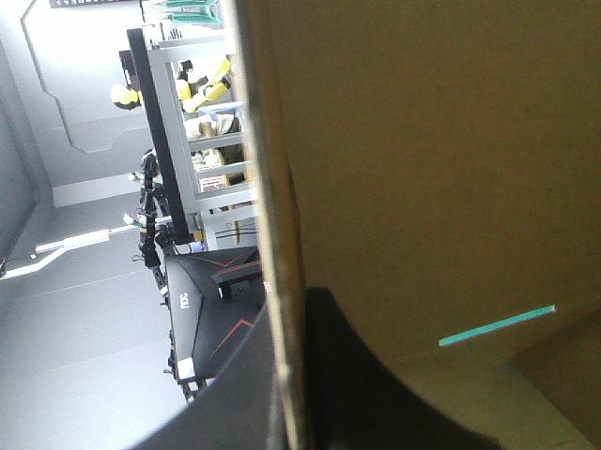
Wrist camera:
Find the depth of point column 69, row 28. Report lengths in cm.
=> 462.3 cm
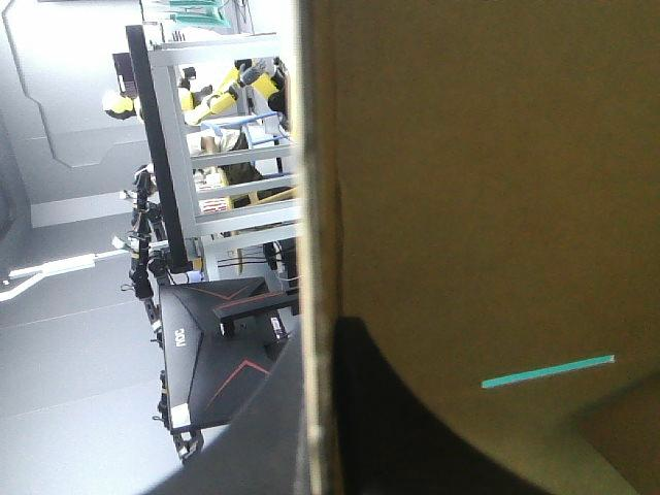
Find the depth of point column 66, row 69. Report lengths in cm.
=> 460.8 cm
